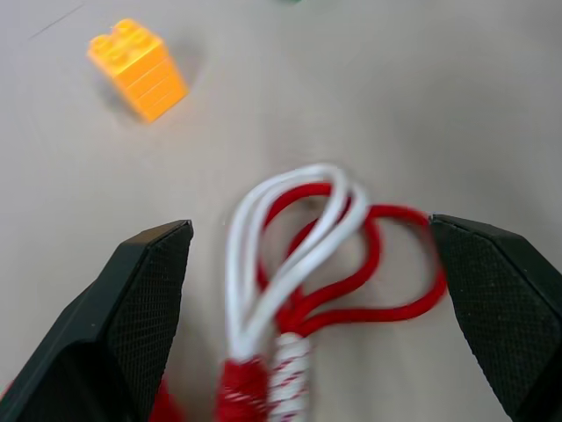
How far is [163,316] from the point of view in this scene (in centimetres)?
7.8

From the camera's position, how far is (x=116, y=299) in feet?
0.198

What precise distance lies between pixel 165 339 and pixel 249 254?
0.066 m

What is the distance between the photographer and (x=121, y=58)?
17.8cm

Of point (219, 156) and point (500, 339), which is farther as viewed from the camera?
point (219, 156)

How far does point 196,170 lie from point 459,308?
14.1 centimetres

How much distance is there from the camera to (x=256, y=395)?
115 millimetres

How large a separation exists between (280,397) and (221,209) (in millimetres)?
87

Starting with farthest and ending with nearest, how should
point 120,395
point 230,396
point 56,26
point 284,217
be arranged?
point 56,26
point 284,217
point 230,396
point 120,395

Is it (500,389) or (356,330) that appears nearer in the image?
(500,389)

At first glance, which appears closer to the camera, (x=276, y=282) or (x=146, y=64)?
(x=276, y=282)

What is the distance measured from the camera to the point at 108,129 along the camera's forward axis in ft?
0.693

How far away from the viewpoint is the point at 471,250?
80 millimetres

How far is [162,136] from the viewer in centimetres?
20.2

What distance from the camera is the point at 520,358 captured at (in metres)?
0.064

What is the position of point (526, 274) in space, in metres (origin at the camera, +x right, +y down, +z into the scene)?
(0.046, 0.012, 0.064)

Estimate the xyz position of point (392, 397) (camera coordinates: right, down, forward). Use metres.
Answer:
(0.037, 0.063, 0.116)

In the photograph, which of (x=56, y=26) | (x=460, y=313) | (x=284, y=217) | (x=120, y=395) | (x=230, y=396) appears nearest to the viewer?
(x=120, y=395)

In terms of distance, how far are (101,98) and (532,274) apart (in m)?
0.246

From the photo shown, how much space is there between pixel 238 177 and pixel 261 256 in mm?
47

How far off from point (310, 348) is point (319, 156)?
90mm

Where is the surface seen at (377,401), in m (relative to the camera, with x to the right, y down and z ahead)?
(0.033, 0.065, 0.117)

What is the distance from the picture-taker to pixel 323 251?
136 mm
